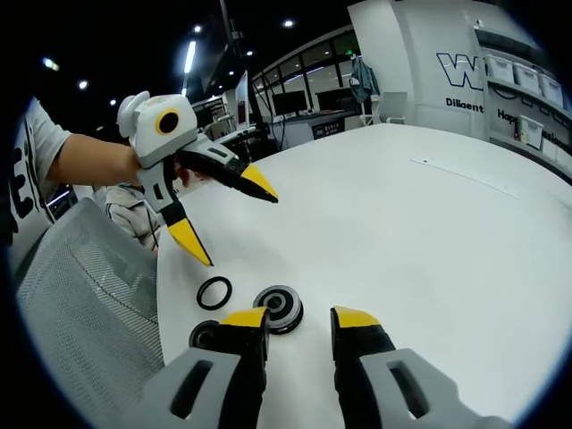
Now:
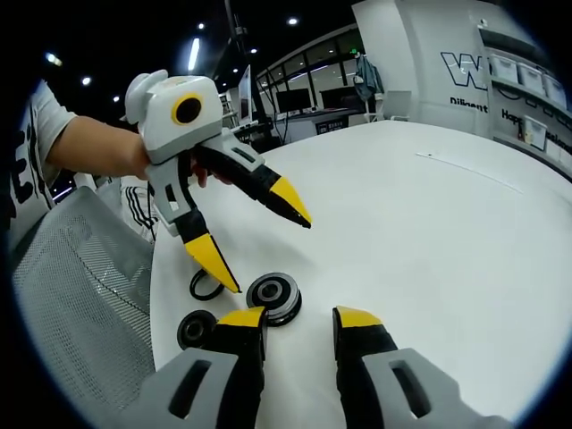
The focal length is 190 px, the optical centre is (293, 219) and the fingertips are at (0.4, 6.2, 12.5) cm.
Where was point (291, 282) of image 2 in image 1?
[294, 294]
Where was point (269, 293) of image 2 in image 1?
[274, 305]
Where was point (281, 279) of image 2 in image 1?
[285, 291]
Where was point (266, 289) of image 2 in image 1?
[271, 300]
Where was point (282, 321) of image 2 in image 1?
[285, 330]
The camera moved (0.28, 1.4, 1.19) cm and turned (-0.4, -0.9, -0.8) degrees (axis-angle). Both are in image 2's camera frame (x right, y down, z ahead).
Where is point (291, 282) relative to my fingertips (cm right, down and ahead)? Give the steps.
Match in image 1: (294, 294)
Lens distortion: too large to triangulate
Depth by eye ≈ 14.1 cm
Right of the camera ≈ -0.2 cm
Down from the camera ≈ 4.9 cm
From the fingertips = (right, down, depth) − fingertips = (-0.2, 4.9, 14.1) − (0.4, 6.2, 12.5) = (-0.6, -1.3, 1.6) cm
Between the fingers? no
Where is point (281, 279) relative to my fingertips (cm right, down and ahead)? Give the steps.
Match in image 1: (285, 291)
Lens distortion: too large to triangulate
Depth by eye ≈ 14.5 cm
Right of the camera = (x − centre x) × depth ÷ focal length = (281 − 293) × 14.5 ÷ 190 = -0.9 cm
Down from the camera = (y − centre y) × depth ÷ focal length = (279 − 219) × 14.5 ÷ 190 = 4.6 cm
From the fingertips = (right, down, depth) − fingertips = (-0.9, 4.6, 14.5) − (0.4, 6.2, 12.5) = (-1.3, -1.6, 2.0) cm
Between the fingers? no
